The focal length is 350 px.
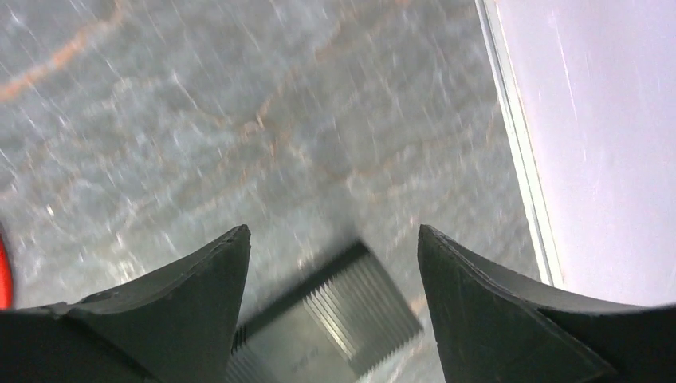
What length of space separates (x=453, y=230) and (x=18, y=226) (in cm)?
26.4

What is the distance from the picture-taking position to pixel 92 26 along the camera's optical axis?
0.186m

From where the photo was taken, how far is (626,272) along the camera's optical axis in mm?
231

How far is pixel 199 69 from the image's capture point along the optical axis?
0.200 meters

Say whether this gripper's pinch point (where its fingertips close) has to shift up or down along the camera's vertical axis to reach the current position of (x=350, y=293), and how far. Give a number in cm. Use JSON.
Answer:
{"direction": "down", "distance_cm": 4.3}

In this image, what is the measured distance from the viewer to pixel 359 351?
0.693 ft

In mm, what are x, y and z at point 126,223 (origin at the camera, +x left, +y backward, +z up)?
(122, -198, -17)

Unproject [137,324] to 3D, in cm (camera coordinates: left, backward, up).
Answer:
(3.8, -6.5, -2.5)

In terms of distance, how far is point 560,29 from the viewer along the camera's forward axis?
230 mm

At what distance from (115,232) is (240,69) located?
0.392 ft

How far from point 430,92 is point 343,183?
8.6 cm

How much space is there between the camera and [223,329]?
11.4cm

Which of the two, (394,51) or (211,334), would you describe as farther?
(394,51)

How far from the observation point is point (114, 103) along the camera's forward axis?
0.627 feet

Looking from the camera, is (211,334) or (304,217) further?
(304,217)

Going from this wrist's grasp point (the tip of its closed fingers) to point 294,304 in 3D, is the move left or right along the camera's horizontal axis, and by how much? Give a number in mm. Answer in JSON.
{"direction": "left", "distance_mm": 24}

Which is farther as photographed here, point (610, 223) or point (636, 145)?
point (610, 223)

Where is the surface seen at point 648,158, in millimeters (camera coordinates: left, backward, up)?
(-179, -195, 20)

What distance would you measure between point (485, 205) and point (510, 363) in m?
0.196

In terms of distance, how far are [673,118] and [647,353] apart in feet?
0.655

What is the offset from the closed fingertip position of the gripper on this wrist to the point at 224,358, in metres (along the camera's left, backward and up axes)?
(0.036, 0.034, -0.039)

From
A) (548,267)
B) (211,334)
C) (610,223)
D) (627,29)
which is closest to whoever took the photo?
(211,334)

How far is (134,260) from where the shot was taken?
201 millimetres

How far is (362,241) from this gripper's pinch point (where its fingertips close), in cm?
8.5

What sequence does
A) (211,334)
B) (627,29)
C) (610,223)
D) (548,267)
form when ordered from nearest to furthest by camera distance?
(211,334) → (627,29) → (610,223) → (548,267)

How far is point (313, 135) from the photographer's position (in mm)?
218

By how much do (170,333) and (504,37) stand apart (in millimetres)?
268
